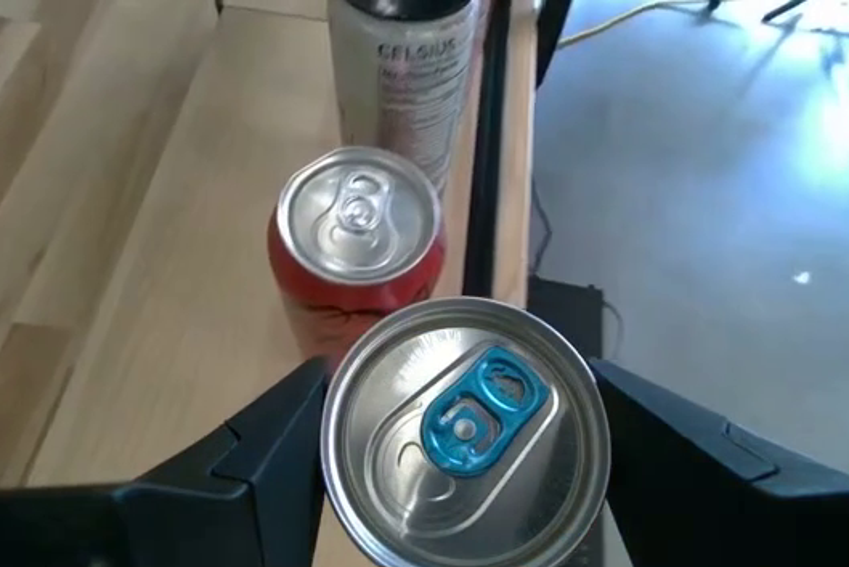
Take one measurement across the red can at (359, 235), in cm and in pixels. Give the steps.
Physical size ≈ 6.6 cm
Edge pixels: (282, 293), (432, 183)
Size in pixels = √((432 - 282)² + (293 - 183)²) = 186 px
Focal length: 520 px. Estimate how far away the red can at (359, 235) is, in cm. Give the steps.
Distance = focal length × physical size / size in pixels = 520 × 6.6 / 186 = 18.5 cm
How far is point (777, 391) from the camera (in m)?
1.28
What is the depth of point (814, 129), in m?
1.68
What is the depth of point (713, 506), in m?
0.06
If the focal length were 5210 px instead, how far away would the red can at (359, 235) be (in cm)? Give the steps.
Distance = focal length × physical size / size in pixels = 5210 × 6.6 / 186 = 184.9 cm
